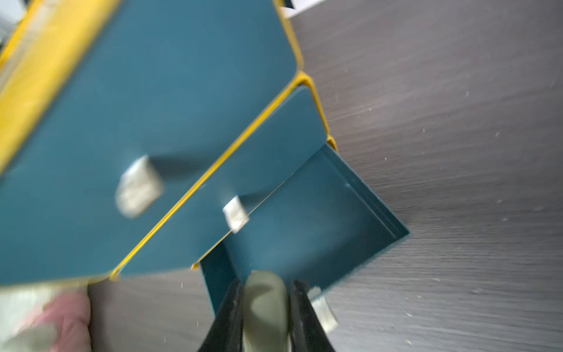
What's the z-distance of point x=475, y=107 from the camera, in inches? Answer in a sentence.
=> The range from the camera to point x=475, y=107 is 7.5in.
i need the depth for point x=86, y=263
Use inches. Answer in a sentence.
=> The camera is separated from point x=86, y=263 by 4.4in.
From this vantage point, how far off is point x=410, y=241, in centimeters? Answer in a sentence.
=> The camera is separated from point x=410, y=241 by 18.6cm.
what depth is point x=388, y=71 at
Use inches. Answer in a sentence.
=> Point x=388, y=71 appears at a camera distance of 9.5in.
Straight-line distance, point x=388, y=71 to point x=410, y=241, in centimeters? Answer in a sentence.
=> The actual distance between point x=388, y=71 and point x=410, y=241 is close to 18.7cm.
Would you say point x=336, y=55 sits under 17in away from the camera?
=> Yes.
